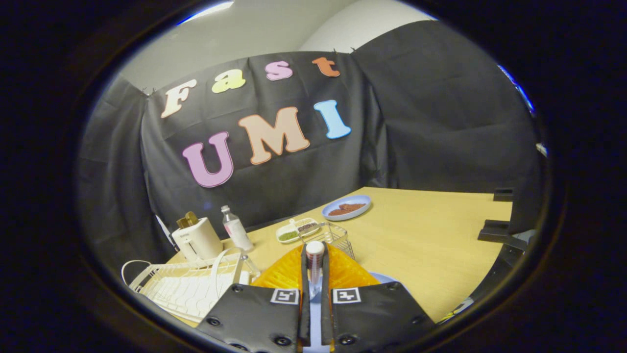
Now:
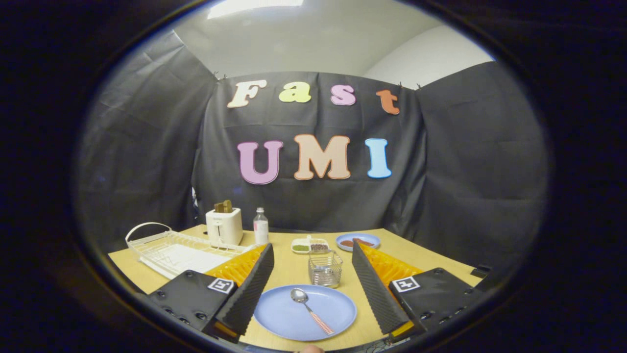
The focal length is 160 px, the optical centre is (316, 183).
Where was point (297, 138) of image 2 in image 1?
[241, 122]
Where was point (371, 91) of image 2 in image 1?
[306, 61]
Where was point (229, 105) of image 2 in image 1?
[163, 115]
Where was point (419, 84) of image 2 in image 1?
[352, 47]
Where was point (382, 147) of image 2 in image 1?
[333, 108]
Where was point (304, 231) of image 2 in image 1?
[285, 217]
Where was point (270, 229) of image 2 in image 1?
[248, 228]
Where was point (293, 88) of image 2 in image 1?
[225, 77]
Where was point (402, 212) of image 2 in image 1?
[376, 164]
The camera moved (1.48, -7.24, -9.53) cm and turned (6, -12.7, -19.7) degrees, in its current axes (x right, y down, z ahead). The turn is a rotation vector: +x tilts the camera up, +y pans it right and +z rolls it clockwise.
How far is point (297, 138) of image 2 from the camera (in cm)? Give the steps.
Same point in image 1: (241, 122)
Lens distortion: too large to triangulate
Estimated depth ≈ 98.9 cm
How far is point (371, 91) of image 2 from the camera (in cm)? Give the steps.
Same point in image 1: (306, 61)
Lens distortion: too large to triangulate
Estimated depth ≈ 102.4 cm
